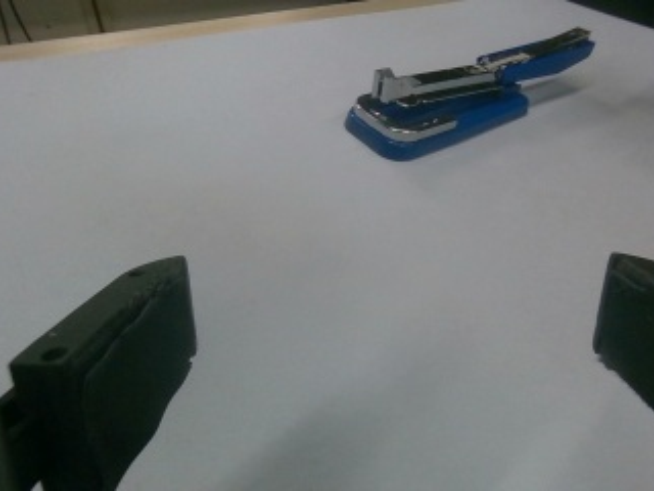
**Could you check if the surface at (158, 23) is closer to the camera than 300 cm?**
Yes

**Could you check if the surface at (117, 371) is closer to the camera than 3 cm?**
No

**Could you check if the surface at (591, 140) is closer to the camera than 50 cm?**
Yes

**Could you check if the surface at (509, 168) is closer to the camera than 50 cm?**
Yes

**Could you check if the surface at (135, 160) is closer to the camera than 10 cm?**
No

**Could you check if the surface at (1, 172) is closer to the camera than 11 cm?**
No

